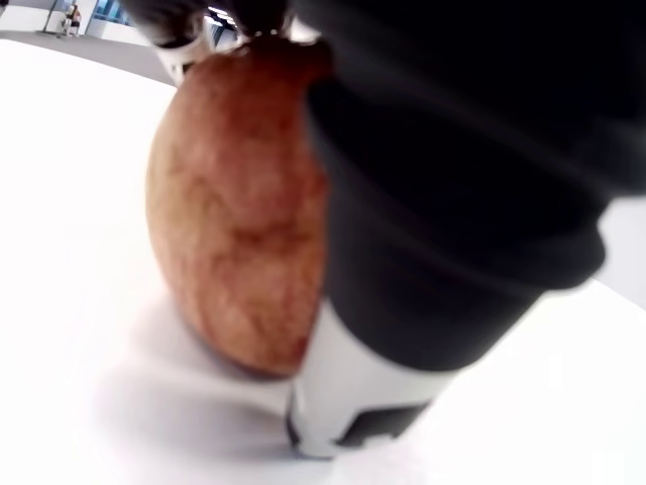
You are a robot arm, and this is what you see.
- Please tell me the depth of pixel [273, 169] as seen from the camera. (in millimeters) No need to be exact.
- 91 millimetres
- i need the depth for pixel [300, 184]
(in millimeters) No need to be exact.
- 91 millimetres
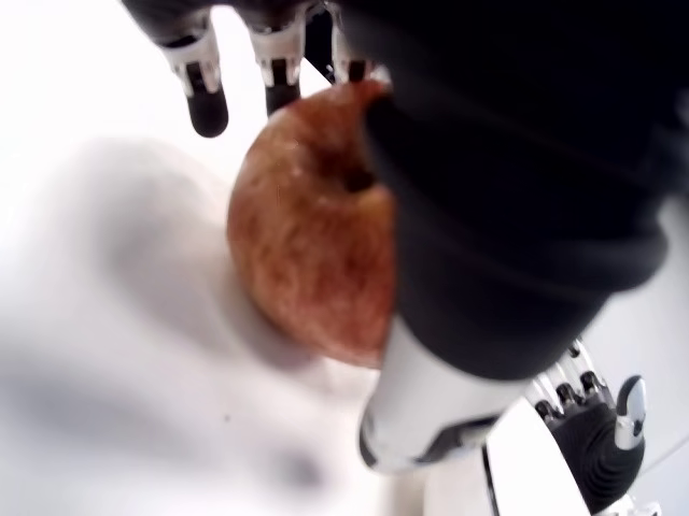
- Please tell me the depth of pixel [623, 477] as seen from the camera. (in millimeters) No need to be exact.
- 192 millimetres
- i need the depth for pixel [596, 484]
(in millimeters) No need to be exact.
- 201 millimetres
